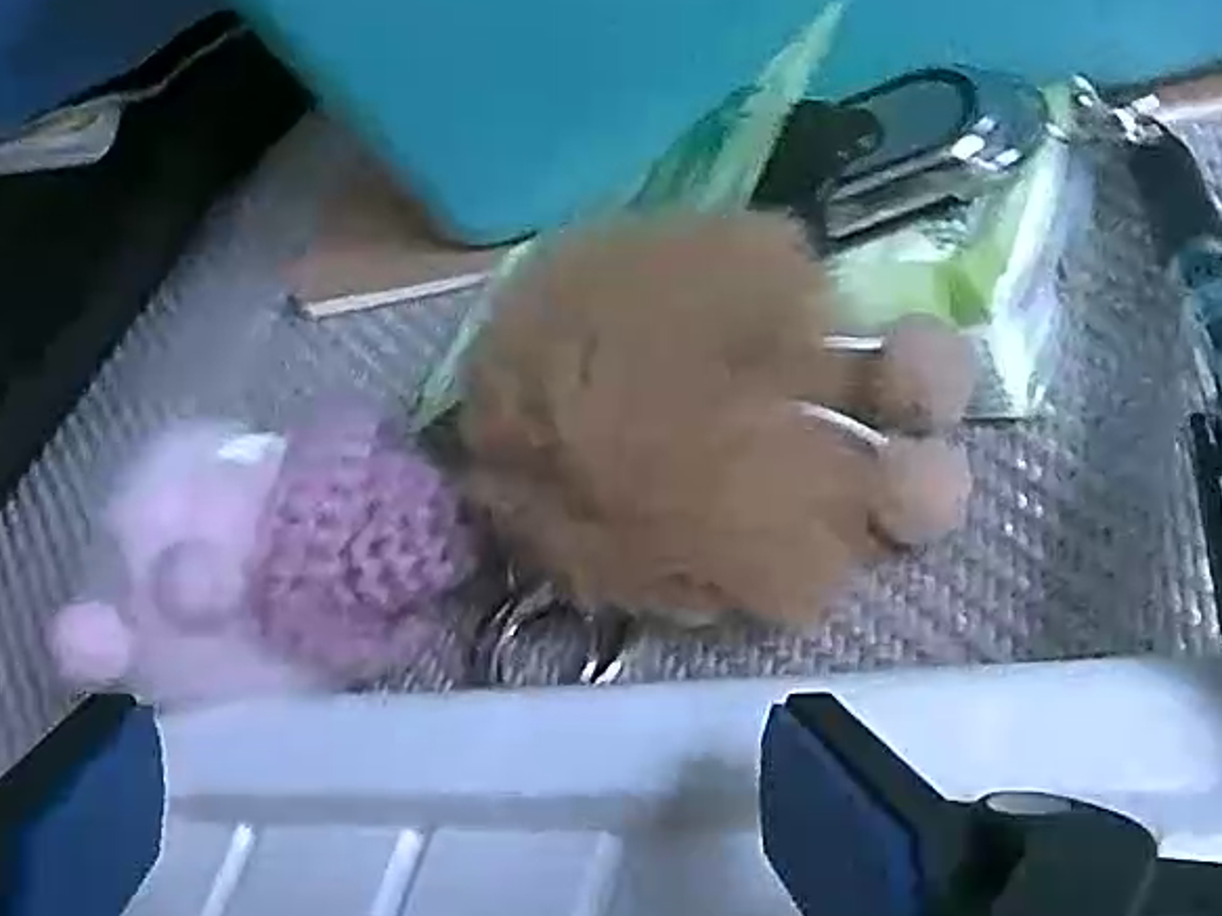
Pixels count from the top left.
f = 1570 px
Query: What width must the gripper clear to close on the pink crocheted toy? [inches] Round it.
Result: 2 inches
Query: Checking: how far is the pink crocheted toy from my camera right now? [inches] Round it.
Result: 9 inches
